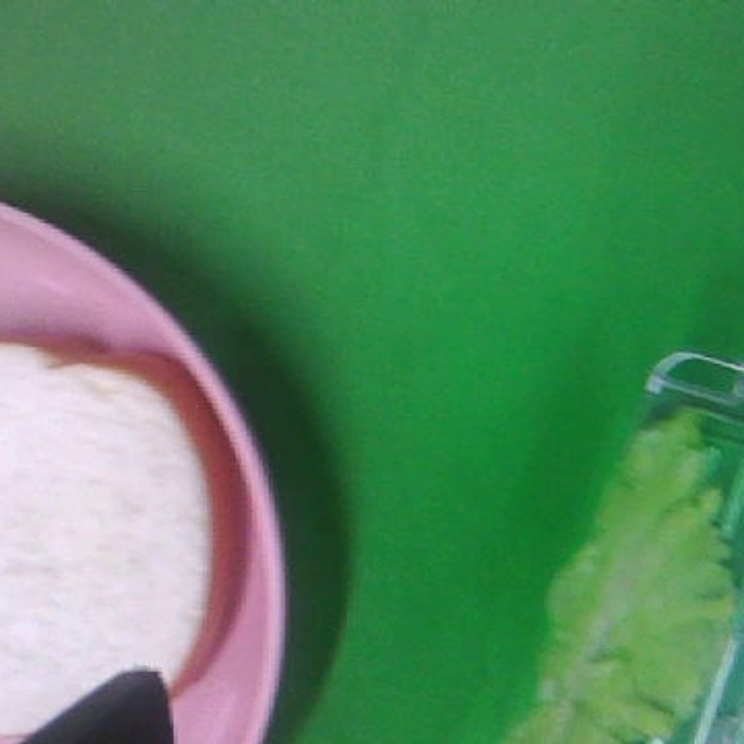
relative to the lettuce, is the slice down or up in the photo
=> Up
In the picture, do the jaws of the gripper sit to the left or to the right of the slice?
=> Right
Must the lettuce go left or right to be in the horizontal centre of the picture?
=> Left
